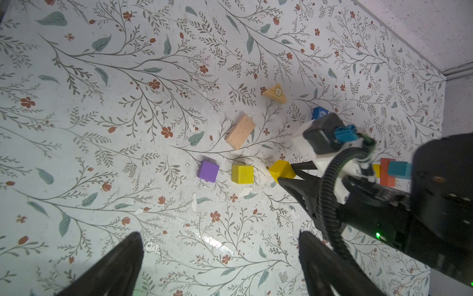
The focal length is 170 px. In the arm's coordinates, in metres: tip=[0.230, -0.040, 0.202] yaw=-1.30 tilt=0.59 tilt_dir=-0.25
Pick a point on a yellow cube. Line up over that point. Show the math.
Yellow cube: at (281, 170)
Going straight down, the gripper lands at: (184, 183)
Offset right in the image ≈ 0.161 m
Offset up in the image ≈ 0.020 m
Image right, in the arm's axes = (cos(yaw), sin(yaw)) = (cos(-1.30), sin(-1.30)) = (0.267, -0.964)
Image up, in the arm's axes = (-sin(yaw), cos(yaw)) = (0.964, 0.267)
Move = offset right × image right + offset up × image up = 0.161 × (0.267, -0.964) + 0.020 × (0.964, 0.267) = (0.062, -0.150) m
Target = tip + move = (0.230, -0.040) + (0.062, -0.150) = (0.292, -0.190) m
Distance to move = √(0.062² + (-0.150)²) = 0.162 m
Already lined up (within 0.02 m)? 0.162 ≥ 0.02, so no
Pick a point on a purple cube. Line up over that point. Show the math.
Purple cube: at (209, 169)
Going straight down, the gripper lands at: (184, 183)
Offset right in the image ≈ 0.042 m
Offset up in the image ≈ 0.023 m
Image right, in the arm's axes = (cos(yaw), sin(yaw)) = (cos(-1.30), sin(-1.30)) = (0.267, -0.964)
Image up, in the arm's axes = (-sin(yaw), cos(yaw)) = (0.964, 0.267)
Move = offset right × image right + offset up × image up = 0.042 × (0.267, -0.964) + 0.023 × (0.964, 0.267) = (0.033, -0.034) m
Target = tip + move = (0.230, -0.040) + (0.033, -0.034) = (0.263, -0.074) m
Distance to move = √(0.033² + (-0.034)²) = 0.047 m
Already lined up (within 0.02 m)? 0.047 ≥ 0.02, so no
